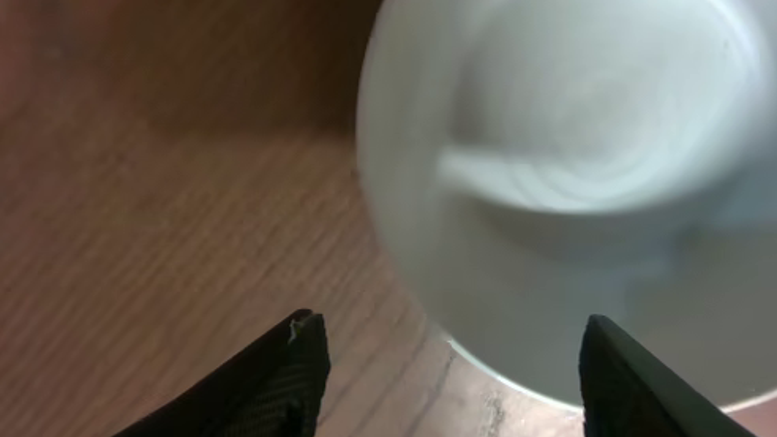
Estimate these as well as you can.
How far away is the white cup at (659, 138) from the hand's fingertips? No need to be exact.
4 inches from the fingertips.

